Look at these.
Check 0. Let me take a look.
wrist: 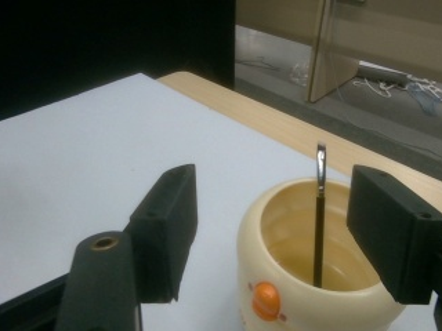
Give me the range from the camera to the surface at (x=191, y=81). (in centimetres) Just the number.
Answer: 58.7
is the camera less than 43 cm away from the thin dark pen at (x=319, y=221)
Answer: yep
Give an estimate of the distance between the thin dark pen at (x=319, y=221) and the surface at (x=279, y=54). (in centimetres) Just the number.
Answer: 236.9
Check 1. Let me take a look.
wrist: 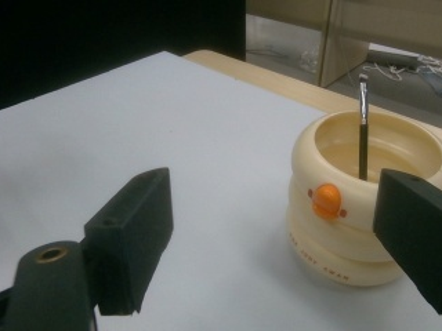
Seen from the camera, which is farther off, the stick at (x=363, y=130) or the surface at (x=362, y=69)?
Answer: surface at (x=362, y=69)
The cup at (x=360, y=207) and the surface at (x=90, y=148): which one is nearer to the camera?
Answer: cup at (x=360, y=207)
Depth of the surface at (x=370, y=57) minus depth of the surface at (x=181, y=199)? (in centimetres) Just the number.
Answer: 178.0
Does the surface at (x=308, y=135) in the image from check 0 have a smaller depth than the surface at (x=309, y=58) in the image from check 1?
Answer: yep
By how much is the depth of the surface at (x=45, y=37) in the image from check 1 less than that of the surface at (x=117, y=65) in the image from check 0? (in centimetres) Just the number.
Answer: 21.8
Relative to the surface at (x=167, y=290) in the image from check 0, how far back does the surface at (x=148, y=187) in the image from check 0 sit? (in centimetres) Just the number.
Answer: 27.1
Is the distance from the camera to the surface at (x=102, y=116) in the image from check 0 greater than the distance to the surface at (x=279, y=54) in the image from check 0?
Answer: nope
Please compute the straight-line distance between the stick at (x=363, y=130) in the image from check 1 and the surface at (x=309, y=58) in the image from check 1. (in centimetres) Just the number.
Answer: 214.9
